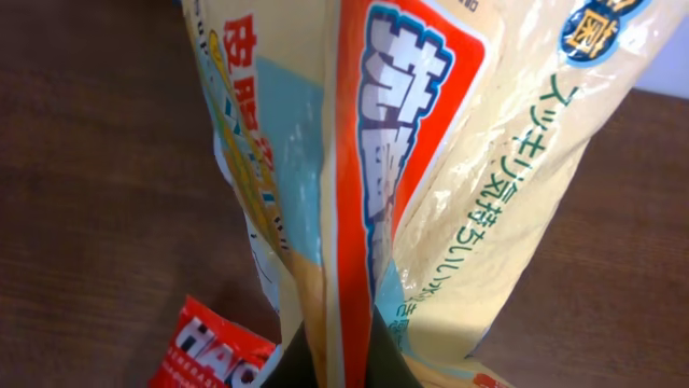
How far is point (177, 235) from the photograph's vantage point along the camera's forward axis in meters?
0.231

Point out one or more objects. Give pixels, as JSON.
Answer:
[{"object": "cream plastic snack bag", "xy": [452, 162]}]

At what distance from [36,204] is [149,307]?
0.342 ft

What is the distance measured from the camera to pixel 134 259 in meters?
0.226

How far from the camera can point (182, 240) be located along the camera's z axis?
0.231 metres

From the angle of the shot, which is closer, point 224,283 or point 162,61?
point 224,283

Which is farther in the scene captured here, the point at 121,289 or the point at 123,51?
the point at 123,51

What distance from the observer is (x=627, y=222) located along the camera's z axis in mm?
258

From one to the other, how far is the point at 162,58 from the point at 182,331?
195 mm

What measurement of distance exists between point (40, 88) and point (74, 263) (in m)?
0.131

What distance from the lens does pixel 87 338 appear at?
8.37 inches

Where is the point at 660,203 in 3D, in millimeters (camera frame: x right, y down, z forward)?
(243, 8, 263)

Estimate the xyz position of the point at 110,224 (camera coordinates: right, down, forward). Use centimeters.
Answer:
(-15.3, 2.1, 23.0)

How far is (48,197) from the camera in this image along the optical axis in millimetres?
231

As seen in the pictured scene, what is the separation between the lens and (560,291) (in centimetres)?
24.1

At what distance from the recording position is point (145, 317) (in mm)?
218

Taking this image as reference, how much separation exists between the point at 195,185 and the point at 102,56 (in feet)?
0.410

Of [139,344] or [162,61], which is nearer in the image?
[139,344]
